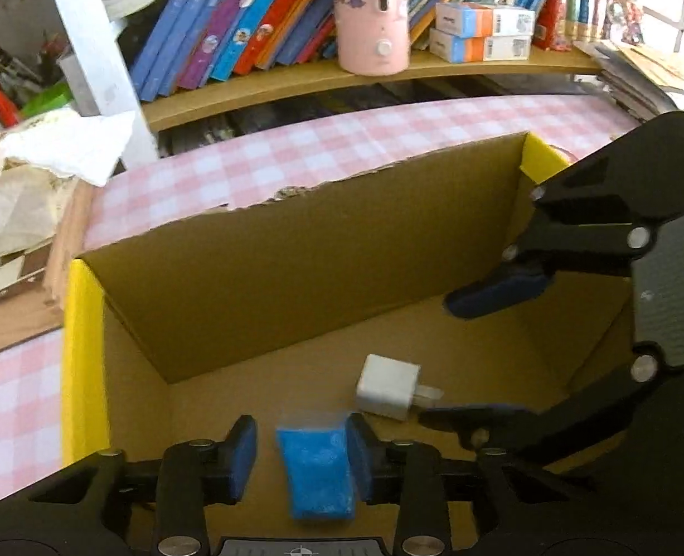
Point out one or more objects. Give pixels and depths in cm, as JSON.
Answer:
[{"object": "pink humidifier", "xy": [370, 6], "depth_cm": 38.5}, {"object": "cloth bag", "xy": [18, 201], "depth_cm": 23.4}, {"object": "white charger plug", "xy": [388, 386], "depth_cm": 20.6}, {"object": "blue packet", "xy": [316, 468], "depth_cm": 18.6}, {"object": "pink checked tablecloth", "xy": [358, 146], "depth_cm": 41.6}, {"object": "open cardboard box", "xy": [279, 251], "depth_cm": 19.7}]

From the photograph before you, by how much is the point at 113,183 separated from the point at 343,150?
256 mm

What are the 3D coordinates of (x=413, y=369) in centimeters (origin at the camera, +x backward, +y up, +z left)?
(-21.1, -4.7, -3.8)

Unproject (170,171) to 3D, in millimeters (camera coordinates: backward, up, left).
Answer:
(-411, 119, 181)

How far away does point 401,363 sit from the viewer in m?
0.213

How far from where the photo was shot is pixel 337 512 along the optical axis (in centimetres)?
17.1

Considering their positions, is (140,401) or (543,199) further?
(140,401)

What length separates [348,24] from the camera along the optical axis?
412 mm

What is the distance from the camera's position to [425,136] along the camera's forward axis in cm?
42.7

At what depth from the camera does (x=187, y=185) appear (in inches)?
15.28

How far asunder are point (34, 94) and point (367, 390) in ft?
1.951

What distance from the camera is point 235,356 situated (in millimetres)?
242

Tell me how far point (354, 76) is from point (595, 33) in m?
0.514

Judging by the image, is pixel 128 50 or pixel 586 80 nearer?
pixel 128 50

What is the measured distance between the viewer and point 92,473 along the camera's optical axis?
0.075 m

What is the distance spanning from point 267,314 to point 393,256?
7.6cm

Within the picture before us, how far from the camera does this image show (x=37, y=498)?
0.058 metres

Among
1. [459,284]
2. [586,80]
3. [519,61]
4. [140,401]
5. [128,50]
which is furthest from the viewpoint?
[586,80]
